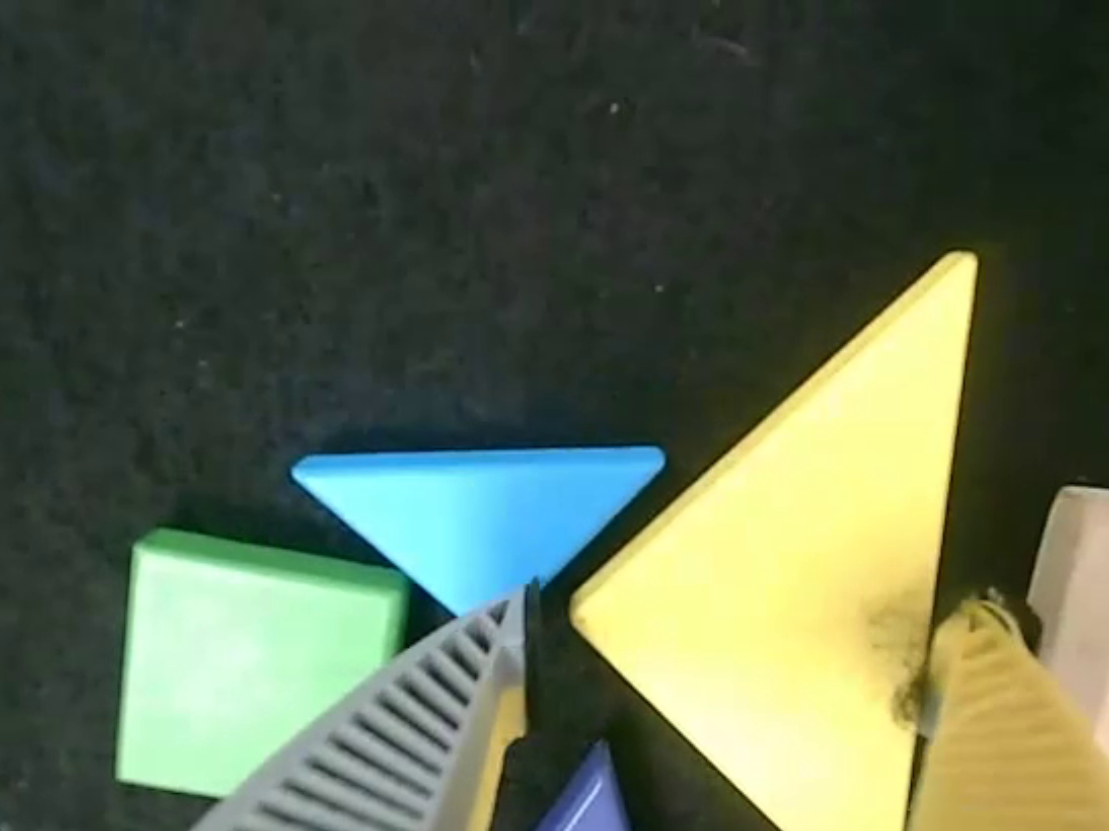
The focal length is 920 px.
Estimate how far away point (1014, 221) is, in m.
0.111
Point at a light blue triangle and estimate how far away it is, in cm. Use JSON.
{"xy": [475, 525], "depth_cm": 11.7}
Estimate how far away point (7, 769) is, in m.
0.129
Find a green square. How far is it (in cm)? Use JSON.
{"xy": [250, 637], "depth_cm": 11.5}
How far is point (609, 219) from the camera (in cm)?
11.1
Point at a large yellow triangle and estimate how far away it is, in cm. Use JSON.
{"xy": [763, 613], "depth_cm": 12.2}
